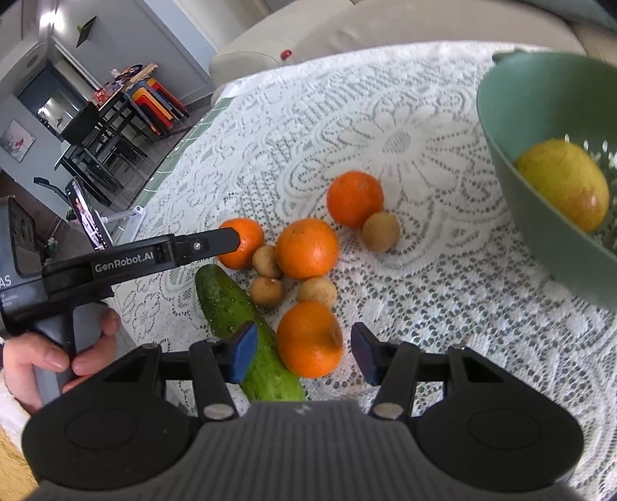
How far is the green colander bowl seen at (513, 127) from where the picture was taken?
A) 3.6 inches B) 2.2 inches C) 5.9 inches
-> C) 5.9 inches
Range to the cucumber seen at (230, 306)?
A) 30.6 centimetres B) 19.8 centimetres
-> B) 19.8 centimetres
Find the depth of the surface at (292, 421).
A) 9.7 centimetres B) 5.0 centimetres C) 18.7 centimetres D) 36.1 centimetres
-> B) 5.0 centimetres
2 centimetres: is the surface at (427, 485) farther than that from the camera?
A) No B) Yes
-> B) Yes
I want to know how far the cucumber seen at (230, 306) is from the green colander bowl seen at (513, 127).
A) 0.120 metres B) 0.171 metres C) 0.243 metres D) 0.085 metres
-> C) 0.243 metres
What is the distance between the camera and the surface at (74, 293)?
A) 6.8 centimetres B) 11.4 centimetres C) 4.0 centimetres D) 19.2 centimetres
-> B) 11.4 centimetres
